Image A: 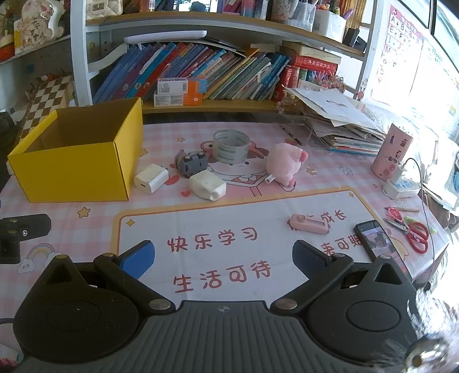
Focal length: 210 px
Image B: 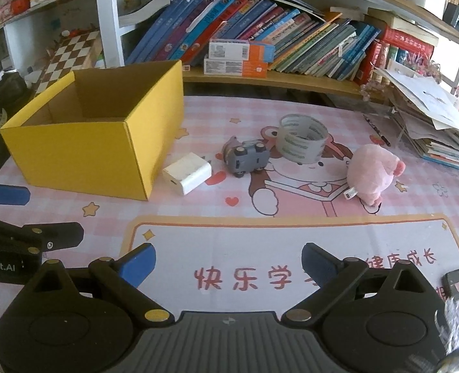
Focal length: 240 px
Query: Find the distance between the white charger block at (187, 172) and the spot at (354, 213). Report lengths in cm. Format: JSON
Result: {"answer_cm": 23.0}
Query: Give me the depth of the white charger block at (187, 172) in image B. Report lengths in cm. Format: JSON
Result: {"answer_cm": 29.9}
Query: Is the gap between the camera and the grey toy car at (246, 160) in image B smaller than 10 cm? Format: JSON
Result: {"answer": false}
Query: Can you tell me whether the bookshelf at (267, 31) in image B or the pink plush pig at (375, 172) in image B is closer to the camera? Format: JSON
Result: {"answer": "pink plush pig"}
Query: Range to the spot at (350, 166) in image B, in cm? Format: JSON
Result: {"answer_cm": 31.3}
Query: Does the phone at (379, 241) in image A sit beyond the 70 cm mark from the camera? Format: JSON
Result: {"answer": false}
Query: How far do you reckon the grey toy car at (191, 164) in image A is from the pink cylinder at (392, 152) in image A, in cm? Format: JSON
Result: {"answer_cm": 53.3}
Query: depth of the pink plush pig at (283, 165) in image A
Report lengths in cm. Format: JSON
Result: {"answer_cm": 39.4}
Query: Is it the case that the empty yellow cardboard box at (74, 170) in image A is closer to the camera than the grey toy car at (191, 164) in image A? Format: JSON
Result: {"answer": true}
